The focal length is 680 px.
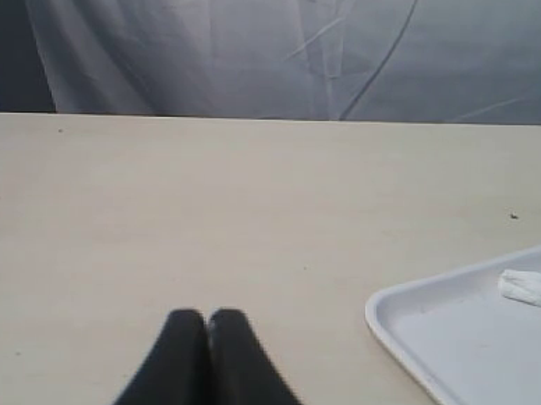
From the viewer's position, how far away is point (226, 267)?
1.527 feet

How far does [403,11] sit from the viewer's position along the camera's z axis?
76.5cm

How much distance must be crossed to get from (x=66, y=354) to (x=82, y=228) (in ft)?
0.432

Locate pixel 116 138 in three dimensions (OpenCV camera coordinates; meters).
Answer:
(-0.145, -0.060, 0.634)

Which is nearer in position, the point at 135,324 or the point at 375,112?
the point at 135,324

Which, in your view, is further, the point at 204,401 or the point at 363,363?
the point at 363,363

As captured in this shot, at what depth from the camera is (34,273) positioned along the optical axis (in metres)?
0.445

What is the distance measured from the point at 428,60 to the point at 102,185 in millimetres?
424

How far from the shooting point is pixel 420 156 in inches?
24.92

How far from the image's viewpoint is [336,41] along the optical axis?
783mm

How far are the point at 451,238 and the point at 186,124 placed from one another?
0.280 meters

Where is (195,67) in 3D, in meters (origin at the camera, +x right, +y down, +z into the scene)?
(-0.088, -0.160, 0.803)

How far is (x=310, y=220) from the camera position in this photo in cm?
52.6

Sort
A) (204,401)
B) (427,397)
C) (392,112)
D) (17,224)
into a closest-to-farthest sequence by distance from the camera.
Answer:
(204,401)
(427,397)
(17,224)
(392,112)

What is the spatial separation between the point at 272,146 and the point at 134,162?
0.422 ft

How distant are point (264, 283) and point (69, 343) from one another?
13.1 centimetres

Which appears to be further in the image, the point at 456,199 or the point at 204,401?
the point at 456,199

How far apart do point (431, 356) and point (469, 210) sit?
0.183 meters

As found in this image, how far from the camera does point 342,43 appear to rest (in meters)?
0.785

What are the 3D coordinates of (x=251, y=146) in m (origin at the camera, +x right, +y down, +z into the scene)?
(-0.017, -0.051, 0.631)

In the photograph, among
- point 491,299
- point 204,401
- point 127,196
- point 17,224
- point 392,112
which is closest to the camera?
point 204,401

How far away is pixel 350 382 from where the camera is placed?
38.2 cm

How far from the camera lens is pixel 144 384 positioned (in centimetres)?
8.9
